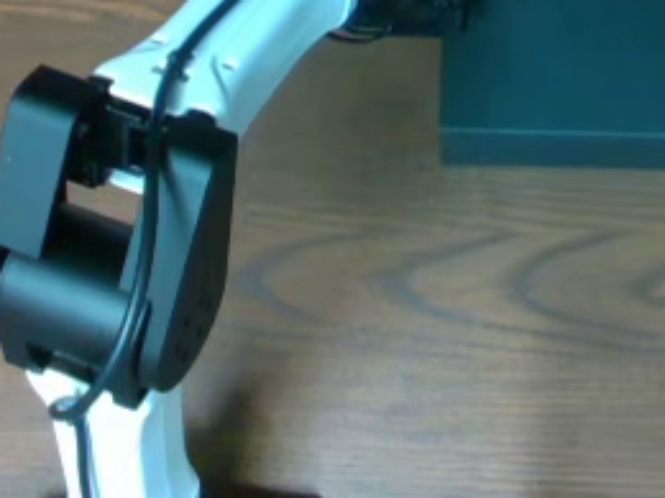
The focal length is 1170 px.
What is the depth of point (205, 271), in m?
0.51
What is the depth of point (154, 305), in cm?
48.1
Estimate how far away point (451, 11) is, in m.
0.81
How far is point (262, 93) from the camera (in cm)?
56.5
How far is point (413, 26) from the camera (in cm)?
81.5
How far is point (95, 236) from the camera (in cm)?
50.5
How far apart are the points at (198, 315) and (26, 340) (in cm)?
7.3
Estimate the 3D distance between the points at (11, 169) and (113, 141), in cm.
4.3
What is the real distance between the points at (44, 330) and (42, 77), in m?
0.11
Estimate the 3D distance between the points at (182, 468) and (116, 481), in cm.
7.4
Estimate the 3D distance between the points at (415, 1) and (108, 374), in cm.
35.9
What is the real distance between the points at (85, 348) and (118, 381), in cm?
2.2
